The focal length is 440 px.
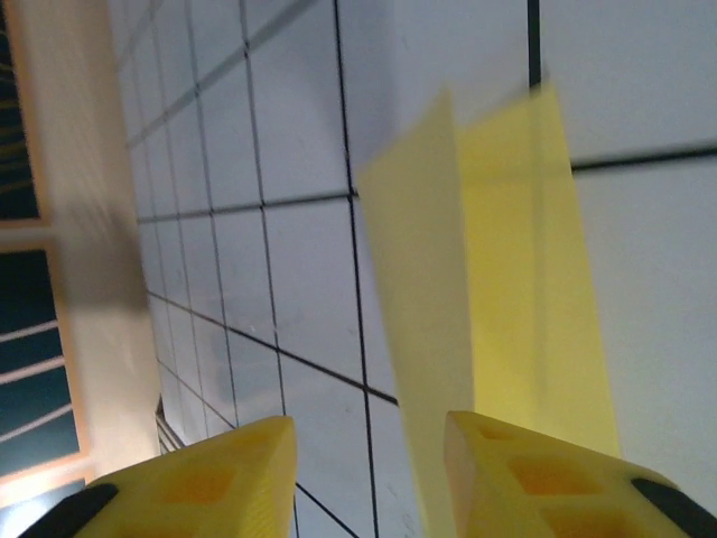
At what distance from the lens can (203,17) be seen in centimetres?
33.0

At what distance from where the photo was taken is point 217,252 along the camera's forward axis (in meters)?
0.378

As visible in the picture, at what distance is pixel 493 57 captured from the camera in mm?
146

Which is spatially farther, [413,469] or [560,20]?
[413,469]

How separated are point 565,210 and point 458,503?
9.2 cm

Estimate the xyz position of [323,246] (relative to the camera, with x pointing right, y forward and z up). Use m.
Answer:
(-0.019, 0.244, 0.015)

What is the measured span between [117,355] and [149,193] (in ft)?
0.940

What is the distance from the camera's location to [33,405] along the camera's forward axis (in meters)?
0.615

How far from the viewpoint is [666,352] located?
0.387ft

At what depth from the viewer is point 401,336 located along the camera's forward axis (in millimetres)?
204

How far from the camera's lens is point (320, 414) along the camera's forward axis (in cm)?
27.5

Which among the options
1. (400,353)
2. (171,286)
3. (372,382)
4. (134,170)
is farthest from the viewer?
(134,170)

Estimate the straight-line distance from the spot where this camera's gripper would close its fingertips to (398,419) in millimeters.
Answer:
128

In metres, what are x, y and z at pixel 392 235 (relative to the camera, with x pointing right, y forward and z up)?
(0.015, 0.198, 0.017)

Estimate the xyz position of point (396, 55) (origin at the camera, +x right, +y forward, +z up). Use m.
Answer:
(0.016, 0.180, 0.089)

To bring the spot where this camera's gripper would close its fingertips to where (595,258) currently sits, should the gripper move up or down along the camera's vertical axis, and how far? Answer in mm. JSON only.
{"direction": "up", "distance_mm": 39}

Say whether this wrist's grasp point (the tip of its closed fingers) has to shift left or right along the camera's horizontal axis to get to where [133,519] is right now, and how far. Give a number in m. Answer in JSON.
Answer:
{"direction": "left", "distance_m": 0.032}

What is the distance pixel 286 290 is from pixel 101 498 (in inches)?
8.96

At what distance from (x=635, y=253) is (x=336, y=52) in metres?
0.160

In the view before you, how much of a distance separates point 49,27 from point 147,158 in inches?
10.88

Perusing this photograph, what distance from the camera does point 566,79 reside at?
12.8 centimetres

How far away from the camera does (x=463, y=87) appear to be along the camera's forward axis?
0.157 meters

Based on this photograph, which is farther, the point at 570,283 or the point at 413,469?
the point at 413,469

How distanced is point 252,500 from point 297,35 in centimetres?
23.5

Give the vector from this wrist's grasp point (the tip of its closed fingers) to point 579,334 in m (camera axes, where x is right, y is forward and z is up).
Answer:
(0.067, 0.043, 0.016)

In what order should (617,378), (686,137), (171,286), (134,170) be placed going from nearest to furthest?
(686,137), (617,378), (171,286), (134,170)

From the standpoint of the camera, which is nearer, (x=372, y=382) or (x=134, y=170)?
(x=372, y=382)
